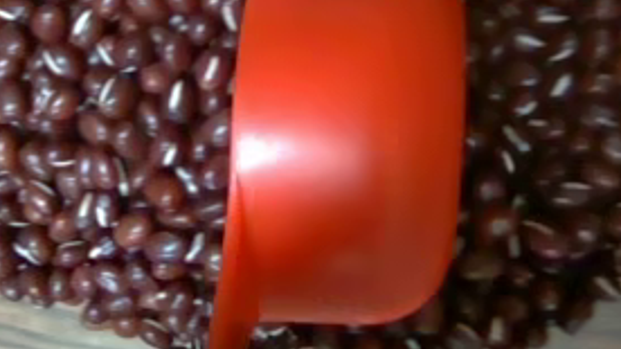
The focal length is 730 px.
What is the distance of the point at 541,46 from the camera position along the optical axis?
0.437 ft

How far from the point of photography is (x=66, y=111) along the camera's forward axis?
0.453 ft

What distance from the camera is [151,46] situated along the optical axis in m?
0.14

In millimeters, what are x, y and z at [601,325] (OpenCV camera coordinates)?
(67, 35, 180)

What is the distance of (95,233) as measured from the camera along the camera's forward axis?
0.14 metres

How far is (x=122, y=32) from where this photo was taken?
13.6cm

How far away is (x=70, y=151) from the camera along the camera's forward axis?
0.462 ft

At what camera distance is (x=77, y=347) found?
0.660 ft

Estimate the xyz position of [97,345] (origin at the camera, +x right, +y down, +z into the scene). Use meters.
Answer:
(-0.059, 0.047, 0.200)

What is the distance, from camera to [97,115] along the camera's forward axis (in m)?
0.14

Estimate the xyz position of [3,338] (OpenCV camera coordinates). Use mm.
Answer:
(-88, 47, 203)

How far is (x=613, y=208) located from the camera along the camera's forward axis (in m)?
0.14
